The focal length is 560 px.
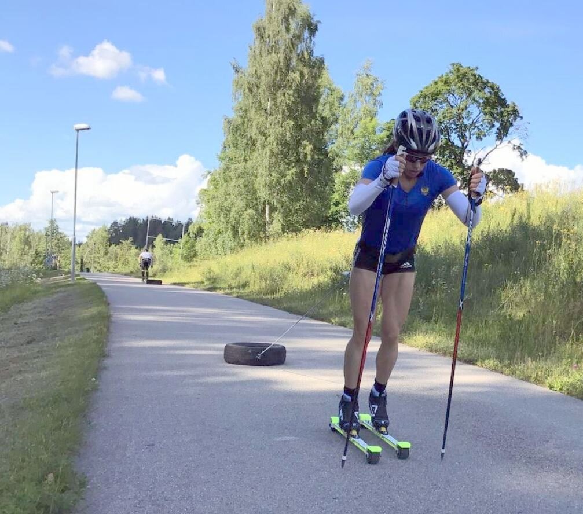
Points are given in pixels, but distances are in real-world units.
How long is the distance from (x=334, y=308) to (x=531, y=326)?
5317mm

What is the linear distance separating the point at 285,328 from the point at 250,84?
1097 inches

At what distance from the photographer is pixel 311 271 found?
18.2 metres

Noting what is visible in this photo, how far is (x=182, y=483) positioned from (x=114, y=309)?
32.2ft

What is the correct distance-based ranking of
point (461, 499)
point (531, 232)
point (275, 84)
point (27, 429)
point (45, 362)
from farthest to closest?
point (275, 84) → point (531, 232) → point (45, 362) → point (27, 429) → point (461, 499)

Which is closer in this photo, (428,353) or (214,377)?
(214,377)

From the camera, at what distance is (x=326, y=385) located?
550 cm

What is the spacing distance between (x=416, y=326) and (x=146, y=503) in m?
6.99

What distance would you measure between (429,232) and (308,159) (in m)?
20.3

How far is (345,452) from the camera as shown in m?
3.22

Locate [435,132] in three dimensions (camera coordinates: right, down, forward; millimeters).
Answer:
(903, -781, 3533)

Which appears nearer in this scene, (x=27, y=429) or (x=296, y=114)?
(x=27, y=429)

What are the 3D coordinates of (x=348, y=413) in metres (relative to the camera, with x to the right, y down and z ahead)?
(0.39, 1.07, 3.82)

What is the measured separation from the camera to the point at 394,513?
2.79 meters

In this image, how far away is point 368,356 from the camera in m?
7.25

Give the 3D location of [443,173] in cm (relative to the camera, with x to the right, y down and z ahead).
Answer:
(102, -56, 378)

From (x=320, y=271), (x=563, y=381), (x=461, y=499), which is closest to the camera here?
(x=461, y=499)

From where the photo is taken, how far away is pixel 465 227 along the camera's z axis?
13719mm

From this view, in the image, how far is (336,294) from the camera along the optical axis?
1323 cm

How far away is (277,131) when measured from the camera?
1312 inches

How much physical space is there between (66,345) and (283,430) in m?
4.72

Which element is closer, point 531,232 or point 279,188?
point 531,232

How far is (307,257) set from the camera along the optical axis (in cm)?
1909
